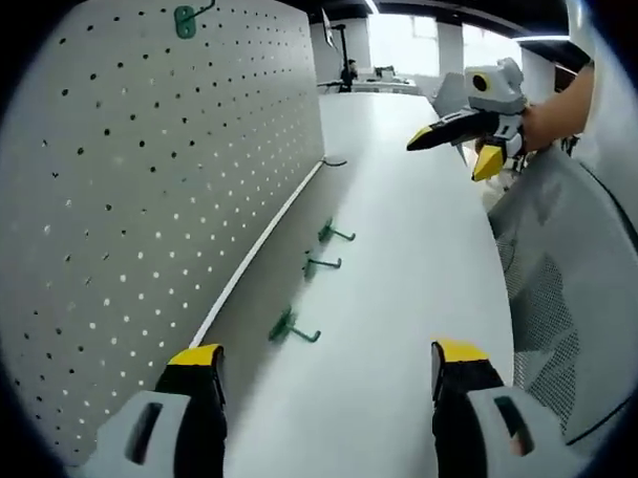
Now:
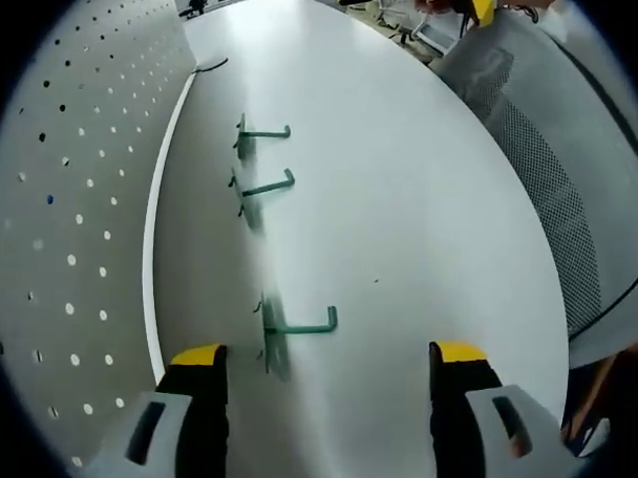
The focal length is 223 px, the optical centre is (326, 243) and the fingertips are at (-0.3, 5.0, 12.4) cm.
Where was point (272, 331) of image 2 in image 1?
[284, 324]
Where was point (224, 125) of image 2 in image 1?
[320, 215]
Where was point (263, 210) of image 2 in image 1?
[316, 273]
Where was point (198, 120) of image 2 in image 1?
[308, 204]
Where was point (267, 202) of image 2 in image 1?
[320, 270]
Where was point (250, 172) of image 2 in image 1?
[320, 251]
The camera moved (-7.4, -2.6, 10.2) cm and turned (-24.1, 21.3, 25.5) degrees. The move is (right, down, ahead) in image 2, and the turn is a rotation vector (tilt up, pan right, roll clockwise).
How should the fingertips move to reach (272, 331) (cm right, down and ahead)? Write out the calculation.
Match in image 1: (284, 324)
Lens distortion: small
Without the rotation = (284, 324) rotated by (24.1, -21.3, -25.5) degrees = (219, 262)
Disparity in y = 262 − 331 = -69 px
Pixels from centre = 262 − 243 = 19 px
Depth = (focal length × move down − pixels from centre × move ahead) ÷ disparity = (223 × (-2.6) − 19 × 10.2) ÷ (-69) = (-579.8 − 193.8) ÷ (-69) = -773.6 ÷ (-69) = 11.2 cm
Right of the camera ≈ -2.9 cm
Down from the camera ≈ 4.8 cm
Offset = (right, down, depth) − fingertips = (-2.9, 4.8, 11.2) − (-0.3, 5.0, 12.4) = (-2.6, -0.2, -1.2) cm
Would the fingertips close on that exact spot? maybe
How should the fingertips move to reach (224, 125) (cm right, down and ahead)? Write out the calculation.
Match in image 1: (320, 215)
Lens distortion: too large to triangulate
Depth ≈ 18.0 cm
Right of the camera ≈ -10.1 cm
Down from the camera ≈ -11.7 cm
Offset = (right, down, depth) − fingertips = (-10.1, -11.7, 18.0) − (-0.3, 5.0, 12.4) = (-9.8, -16.7, 5.6) cm
Would the fingertips close on that exact spot? no
